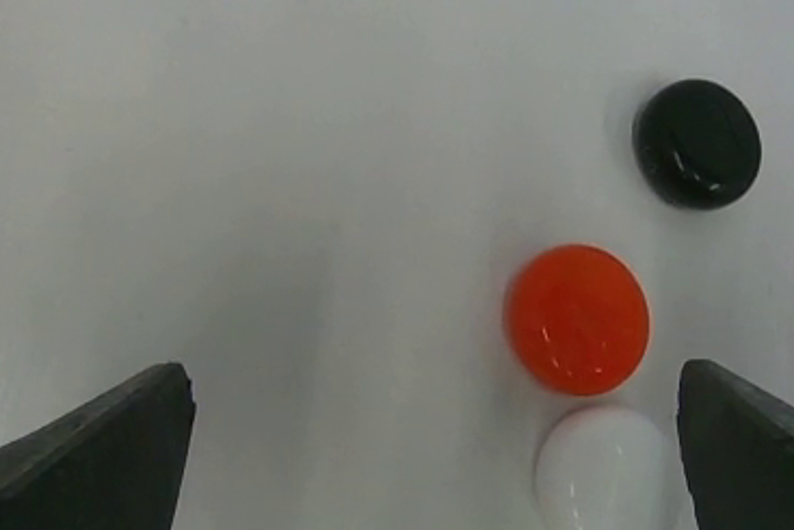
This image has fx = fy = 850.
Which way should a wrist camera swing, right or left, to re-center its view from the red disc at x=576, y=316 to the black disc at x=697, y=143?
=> right
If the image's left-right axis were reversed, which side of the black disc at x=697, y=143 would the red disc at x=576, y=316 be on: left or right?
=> right
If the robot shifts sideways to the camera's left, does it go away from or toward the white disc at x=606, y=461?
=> away from
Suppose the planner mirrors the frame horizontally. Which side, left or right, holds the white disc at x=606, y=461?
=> left
